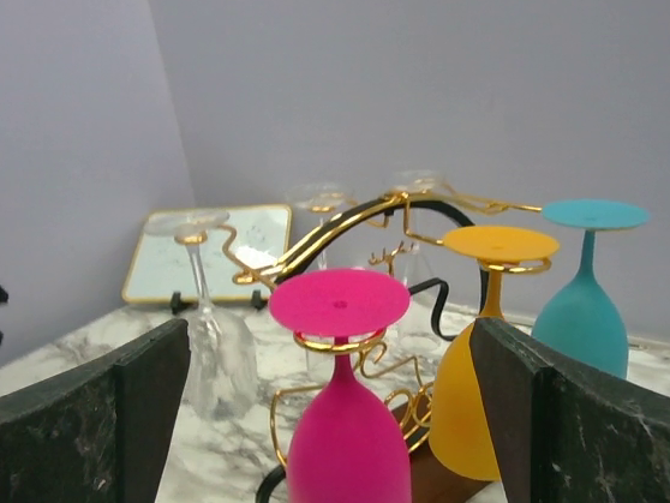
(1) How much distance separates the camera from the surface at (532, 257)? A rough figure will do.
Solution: About 28 cm from the camera.
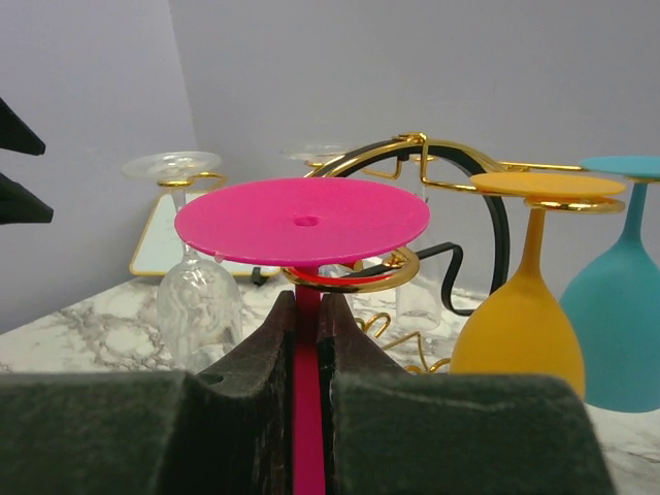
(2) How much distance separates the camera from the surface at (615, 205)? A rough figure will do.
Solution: About 19 cm from the camera.
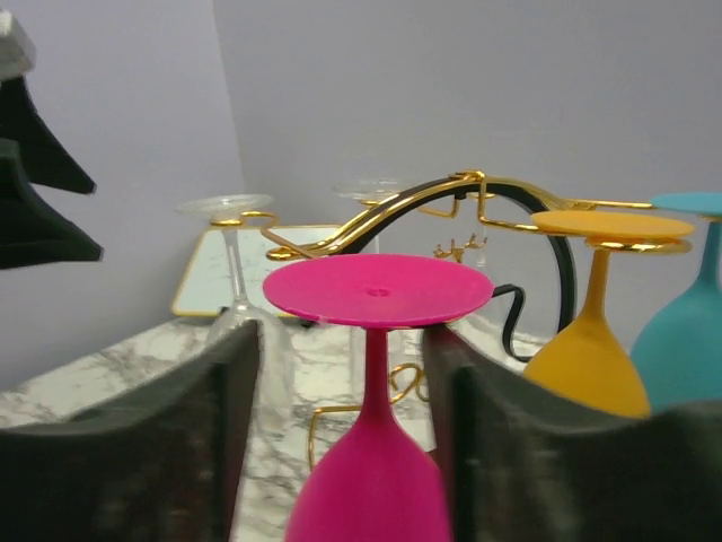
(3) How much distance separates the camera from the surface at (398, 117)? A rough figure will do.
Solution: About 73 cm from the camera.
